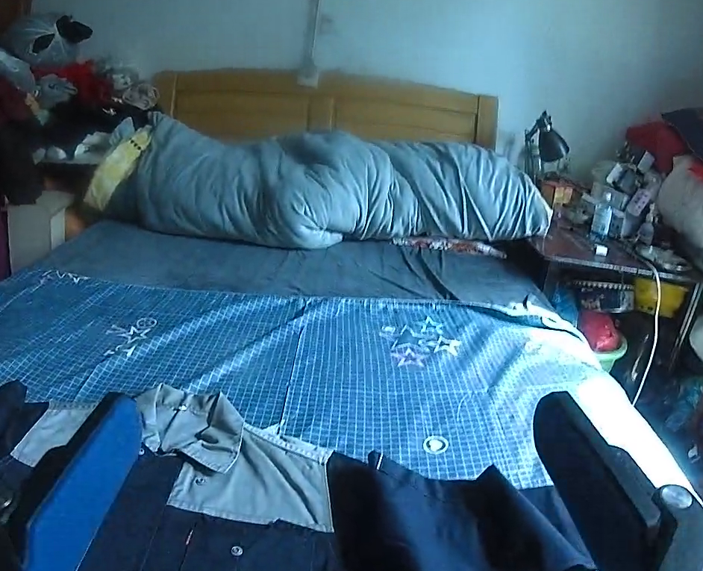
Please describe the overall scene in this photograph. The photograph shows a bedroom with a wide bed, on which a rolled duvet lies in front of a wooden headboard. A grey and navy garment is spread over a blue checked sheet in the foreground, between the two jaws of a gripper. Assorted belongings are piled up on both sides of the bed.
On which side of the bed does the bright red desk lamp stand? The desk lamp is black rather than red, and it stands to the right of the bed.
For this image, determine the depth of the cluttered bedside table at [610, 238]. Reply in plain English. About 1.50 meters.
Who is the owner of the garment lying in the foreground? That cannot be determined from the photograph.
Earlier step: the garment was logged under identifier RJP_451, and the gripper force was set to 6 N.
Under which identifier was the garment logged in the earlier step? RJP_451
